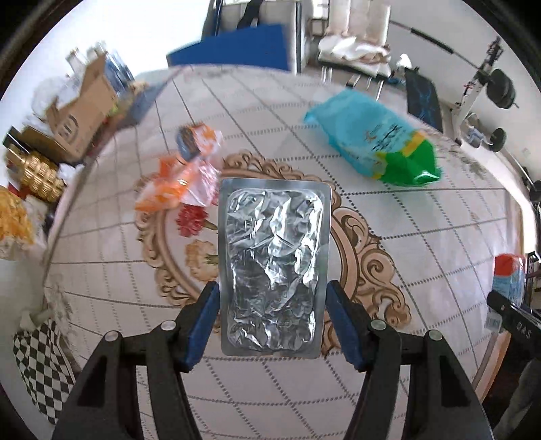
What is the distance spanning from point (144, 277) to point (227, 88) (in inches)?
15.64

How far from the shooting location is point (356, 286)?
8.97 inches

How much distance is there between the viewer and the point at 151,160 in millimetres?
326

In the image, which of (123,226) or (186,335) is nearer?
(186,335)

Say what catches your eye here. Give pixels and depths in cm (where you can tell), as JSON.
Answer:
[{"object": "patterned counter", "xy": [423, 237], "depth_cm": 23.3}, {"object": "teal-green plastic bag", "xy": [375, 139], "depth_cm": 24.8}, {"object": "orange wrapper", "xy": [183, 183]}]

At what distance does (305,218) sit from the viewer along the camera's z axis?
0.13 meters

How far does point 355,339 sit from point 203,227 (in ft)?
0.80

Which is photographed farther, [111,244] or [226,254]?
[111,244]

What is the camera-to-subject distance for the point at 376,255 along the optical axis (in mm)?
235

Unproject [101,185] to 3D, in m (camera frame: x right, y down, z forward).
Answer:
(-0.376, -0.096, 0.332)

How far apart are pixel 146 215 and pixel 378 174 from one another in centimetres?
35.7

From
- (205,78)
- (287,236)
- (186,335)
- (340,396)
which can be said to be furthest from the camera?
(205,78)

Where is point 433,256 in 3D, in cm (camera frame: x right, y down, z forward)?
(22.1, 3.6, 22.3)

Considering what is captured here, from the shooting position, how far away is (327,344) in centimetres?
21.1

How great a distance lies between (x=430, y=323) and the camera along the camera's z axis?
19.7 centimetres

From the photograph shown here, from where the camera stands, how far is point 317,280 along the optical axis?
0.427ft

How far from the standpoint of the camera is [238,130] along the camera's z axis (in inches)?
12.55

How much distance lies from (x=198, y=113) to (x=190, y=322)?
0.40 m
